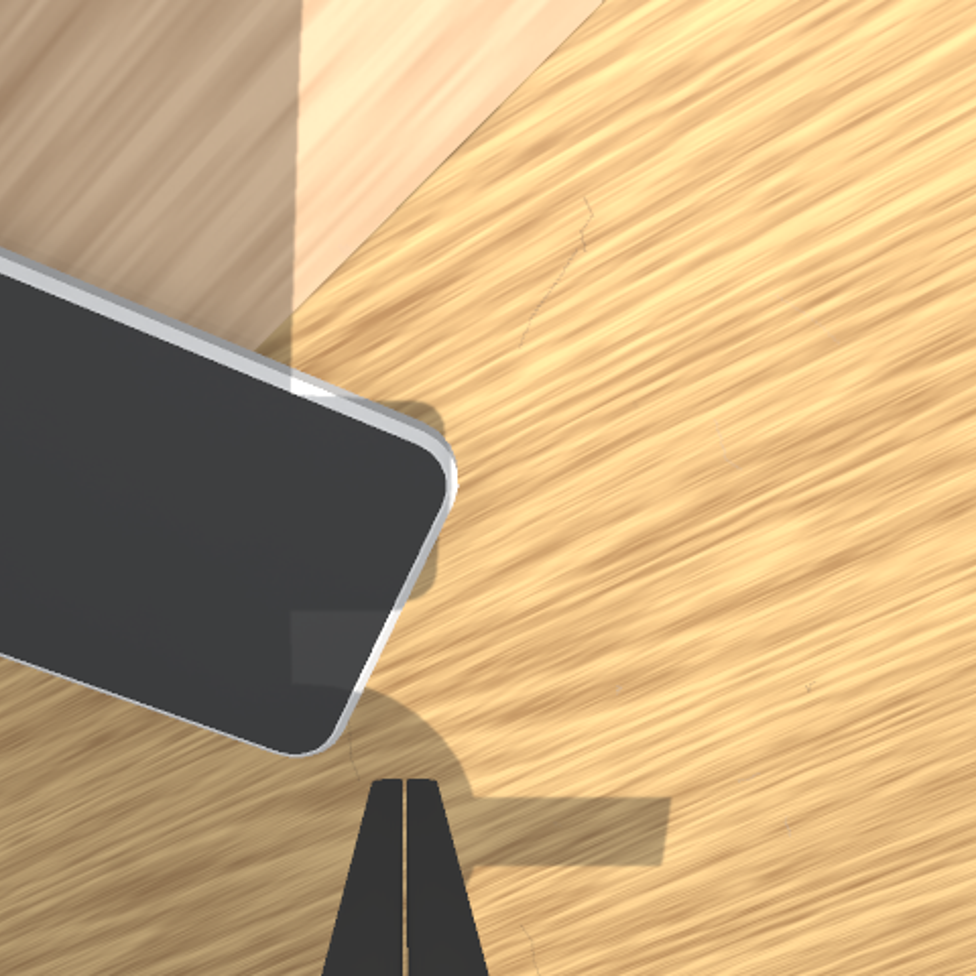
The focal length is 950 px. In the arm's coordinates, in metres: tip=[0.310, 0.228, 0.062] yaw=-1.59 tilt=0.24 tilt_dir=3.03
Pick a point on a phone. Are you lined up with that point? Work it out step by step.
Phone: at (78, 474)
Going straight down, the gripper lands at: (409, 623)
Error right in the picture: about -0.056 m
Error up in the picture: about 0.034 m
Picture right, in the arm's axes = (cos(yaw), sin(yaw)) = (cos(-1.59), sin(-1.59)) = (-0.019, -1.000)
Picture up, in the arm's axes = (-sin(yaw), cos(yaw)) = (1.000, -0.019)
Move = error right * picture right + error up * picture up = -0.056 * (-0.019, -1.000) + 0.034 * (1.000, -0.019) = (0.035, 0.055) m
Goal = tip + move = (0.310, 0.228) + (0.035, 0.055) = (0.345, 0.283) m
Distance to move = sqrt(0.035^2 + 0.055^2) = 0.065 m
Lined up (within 0.02 m)? 0.065 >= 0.02, so no
